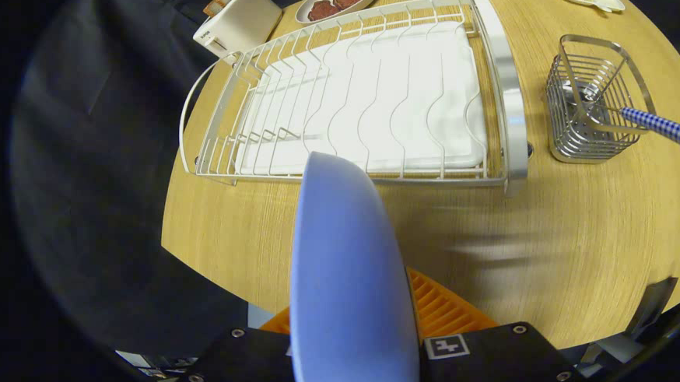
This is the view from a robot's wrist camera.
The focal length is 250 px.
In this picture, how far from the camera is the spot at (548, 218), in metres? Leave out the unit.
0.169
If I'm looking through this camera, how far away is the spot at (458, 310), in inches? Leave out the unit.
3.6
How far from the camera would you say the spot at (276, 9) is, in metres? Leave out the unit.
0.464
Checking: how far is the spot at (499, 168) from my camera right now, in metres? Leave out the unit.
0.204
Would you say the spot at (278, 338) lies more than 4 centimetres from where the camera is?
yes
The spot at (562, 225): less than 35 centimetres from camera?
yes
